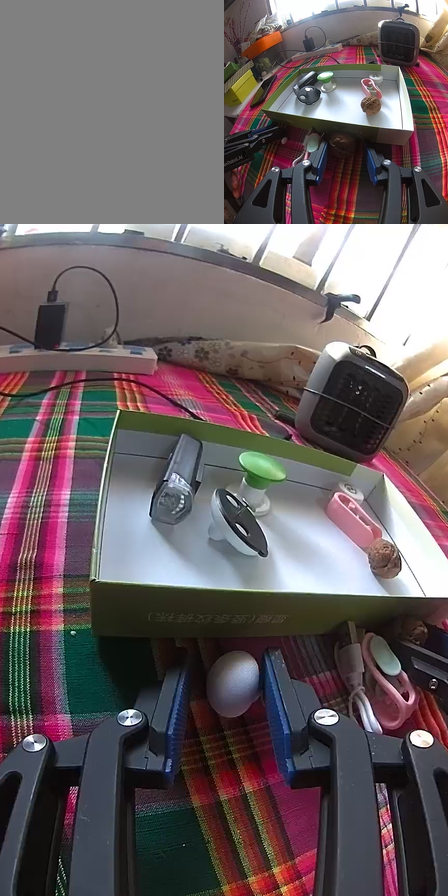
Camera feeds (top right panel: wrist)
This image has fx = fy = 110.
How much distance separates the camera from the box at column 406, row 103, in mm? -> Approximately 117 millimeters.
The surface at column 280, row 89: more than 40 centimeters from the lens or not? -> No
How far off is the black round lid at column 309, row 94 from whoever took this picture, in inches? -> Looks like 7.4 inches.
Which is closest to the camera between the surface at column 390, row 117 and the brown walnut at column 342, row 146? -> The brown walnut at column 342, row 146 is the nearer one.
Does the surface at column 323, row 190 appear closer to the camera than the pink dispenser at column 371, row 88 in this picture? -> Yes
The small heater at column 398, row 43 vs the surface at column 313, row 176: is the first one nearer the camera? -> No
